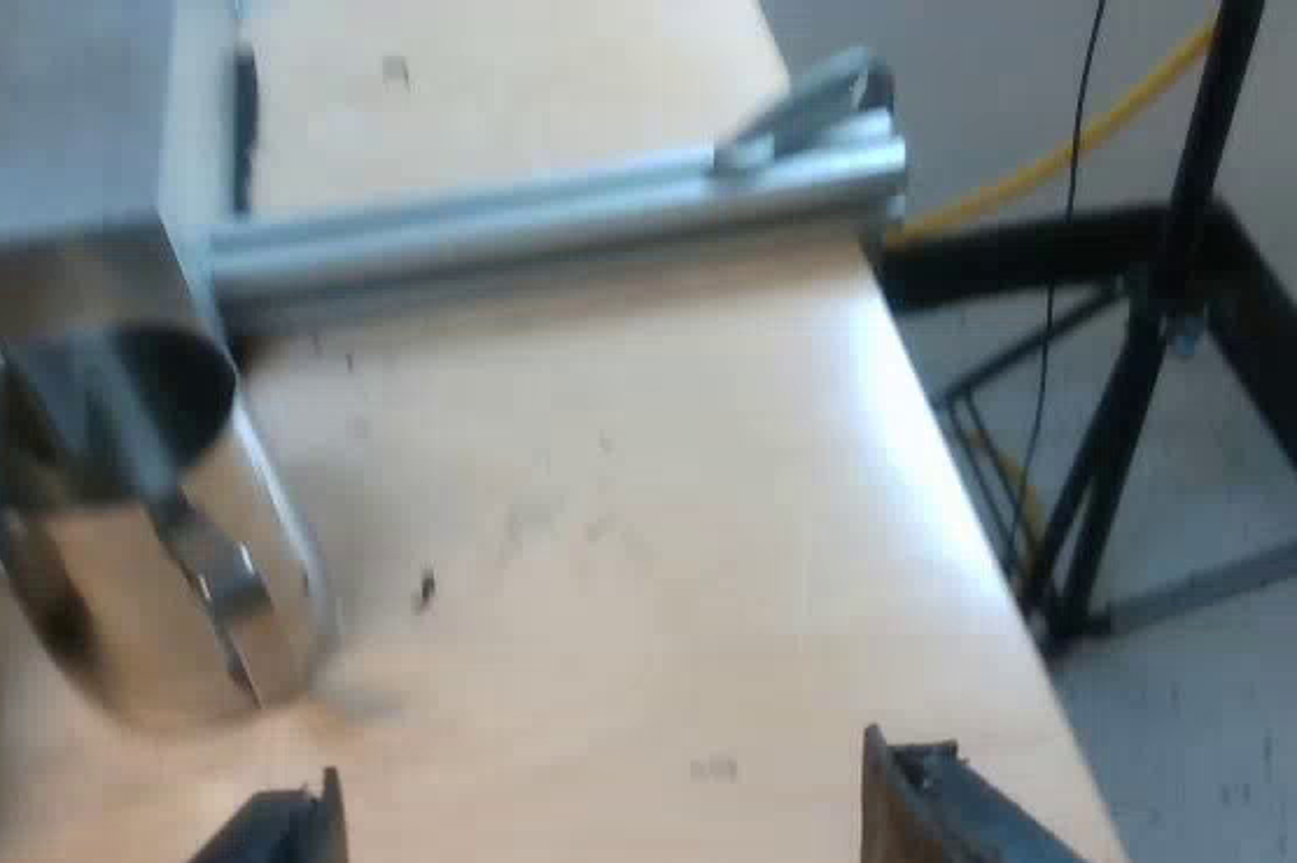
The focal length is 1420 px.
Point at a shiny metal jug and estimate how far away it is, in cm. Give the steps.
Pixel: (173, 623)
Edges: (55, 341), (226, 714)
Span in pixels = sqrt((226 - 55)^2 + (714 - 341)^2) = 410 px
Physical span ≈ 10.7 cm
Depth = focal length * physical span / span in pixels = 1420 * 10.7 / 410 = 37.1 cm
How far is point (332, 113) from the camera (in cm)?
59.2
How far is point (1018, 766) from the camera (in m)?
0.360
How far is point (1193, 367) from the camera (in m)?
1.524
